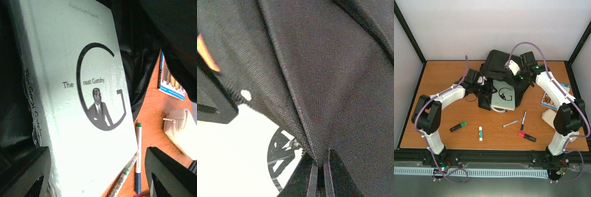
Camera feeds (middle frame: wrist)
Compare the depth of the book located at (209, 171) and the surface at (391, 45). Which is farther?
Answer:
the book located at (209, 171)
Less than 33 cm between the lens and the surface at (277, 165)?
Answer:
yes
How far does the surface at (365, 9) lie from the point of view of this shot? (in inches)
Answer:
7.9 in
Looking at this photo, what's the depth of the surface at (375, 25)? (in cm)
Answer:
20.3 cm
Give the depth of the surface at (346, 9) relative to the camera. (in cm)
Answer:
21.0 cm
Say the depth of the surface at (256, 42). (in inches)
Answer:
4.0 in
